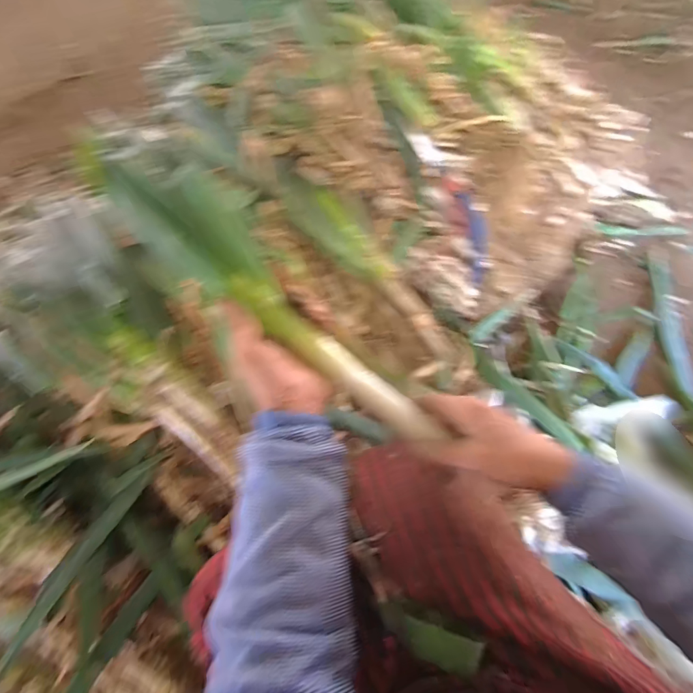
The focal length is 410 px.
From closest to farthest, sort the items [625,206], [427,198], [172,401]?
[172,401] < [427,198] < [625,206]

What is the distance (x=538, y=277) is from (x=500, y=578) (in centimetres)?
71.5

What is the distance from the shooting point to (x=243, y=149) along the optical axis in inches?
27.45

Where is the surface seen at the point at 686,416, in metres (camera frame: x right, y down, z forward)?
(0.667, 0.137, 0.794)

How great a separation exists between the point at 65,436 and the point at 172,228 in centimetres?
48.2

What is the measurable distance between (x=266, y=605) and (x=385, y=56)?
853 mm

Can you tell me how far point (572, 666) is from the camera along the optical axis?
32.6 cm

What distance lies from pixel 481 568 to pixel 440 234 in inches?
23.41

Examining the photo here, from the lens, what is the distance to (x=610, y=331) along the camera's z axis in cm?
98.5

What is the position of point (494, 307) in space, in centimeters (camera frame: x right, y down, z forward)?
(30.5, -8.1, 83.3)

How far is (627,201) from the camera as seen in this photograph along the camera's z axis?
1.098 meters

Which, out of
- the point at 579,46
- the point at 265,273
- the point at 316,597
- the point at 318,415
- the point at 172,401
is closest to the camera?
the point at 316,597

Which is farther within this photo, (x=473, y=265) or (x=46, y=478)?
(x=473, y=265)

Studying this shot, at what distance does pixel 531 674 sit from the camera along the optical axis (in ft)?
1.131

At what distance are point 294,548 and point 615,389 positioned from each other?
788 mm

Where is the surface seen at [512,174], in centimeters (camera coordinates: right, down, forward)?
(33.1, -34.2, 80.8)

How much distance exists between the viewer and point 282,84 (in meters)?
0.773

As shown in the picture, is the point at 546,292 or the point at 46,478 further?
the point at 546,292

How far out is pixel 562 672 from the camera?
32.4 centimetres

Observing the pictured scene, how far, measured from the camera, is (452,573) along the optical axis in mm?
389

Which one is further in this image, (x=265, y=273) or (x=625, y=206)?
(x=625, y=206)

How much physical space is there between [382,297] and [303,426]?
0.416 meters

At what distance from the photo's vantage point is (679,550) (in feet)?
1.009
